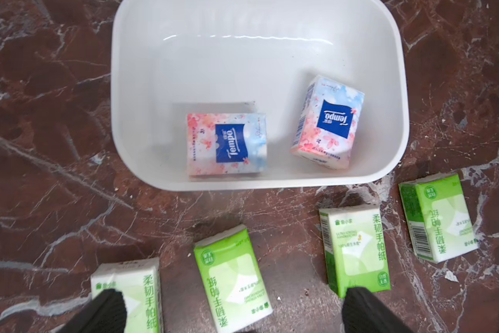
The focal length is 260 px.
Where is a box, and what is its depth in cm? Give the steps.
Pixel: (352, 225)
Opposite edges: (325, 254), (384, 246)
Size in the image = √((384 − 325)² + (254 − 246)²) = 60 px
True size ≈ 5.6 cm
Distance = focal length × true size / size in the image = 260 × 5.6 / 60 = 24.3 cm
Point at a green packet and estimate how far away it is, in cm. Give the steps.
Pixel: (225, 256)
Opposite edges: (205, 289), (259, 272)
Size in the image = √((259 − 205)² + (289 − 272)²) = 57 px
True size ≈ 4.9 cm
Distance = focal length × true size / size in the image = 260 × 4.9 / 57 = 22.4 cm
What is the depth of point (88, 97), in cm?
25.7
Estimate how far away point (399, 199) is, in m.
0.288
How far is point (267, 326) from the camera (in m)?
0.256
